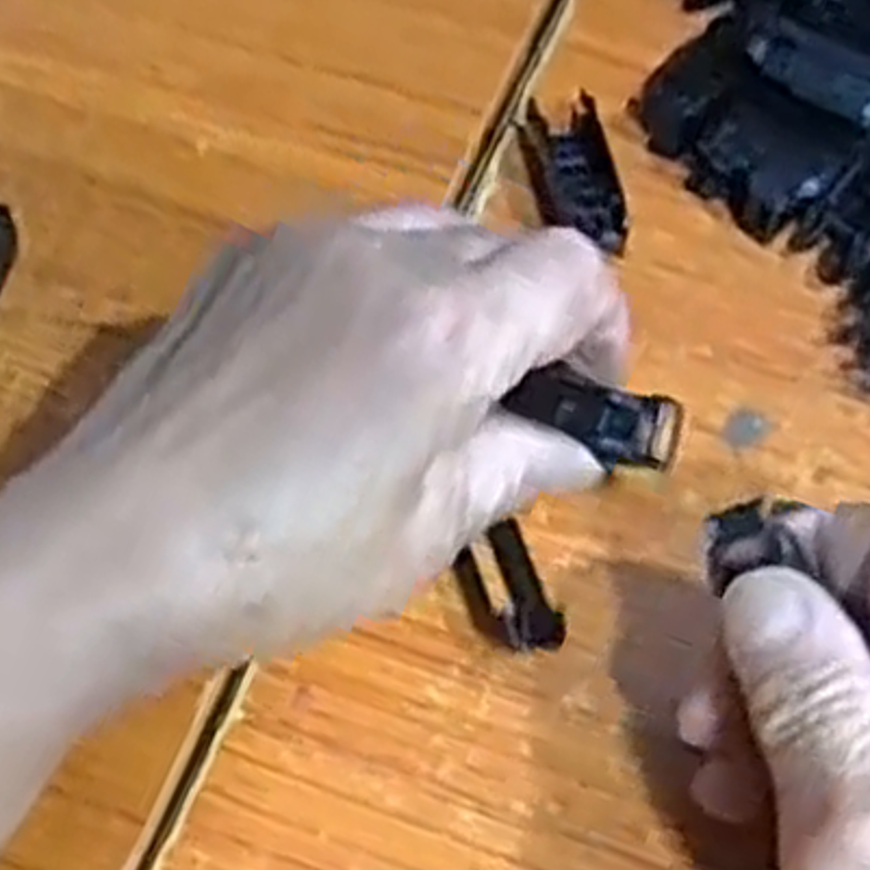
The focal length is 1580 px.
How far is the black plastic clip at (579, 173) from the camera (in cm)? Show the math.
Edges: (573, 101), (620, 256)
True span ≈ 4.2 cm
Span in the image = √((620 - 573)² + (256 - 101)²) = 162 px
Distance = focal length · true span / span in the image = 1580 · 4.2 / 162 = 41.0 cm
